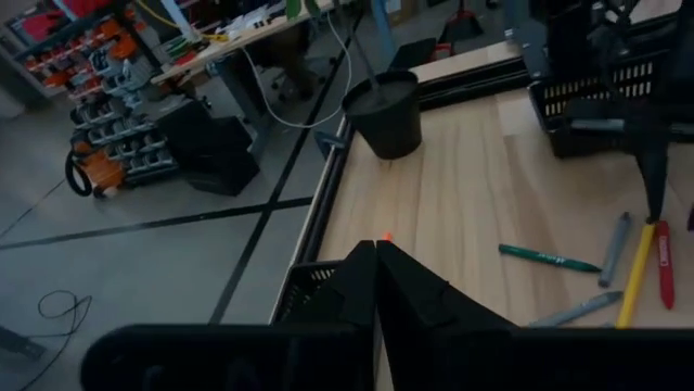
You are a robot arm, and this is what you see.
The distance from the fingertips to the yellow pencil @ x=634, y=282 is 0.295 m.
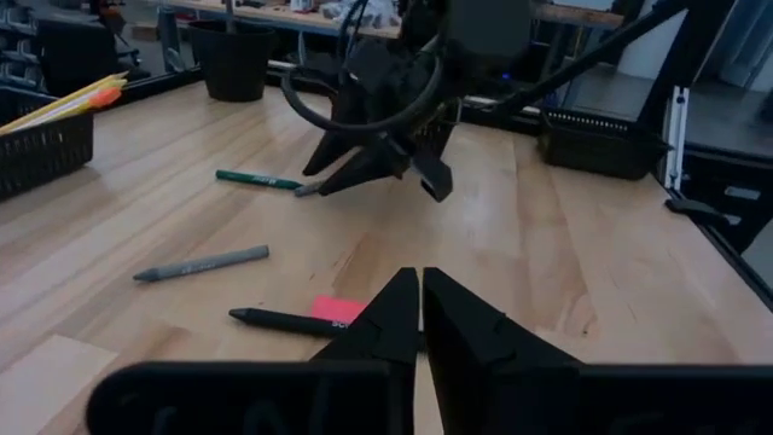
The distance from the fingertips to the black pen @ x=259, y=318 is 0.161 m.
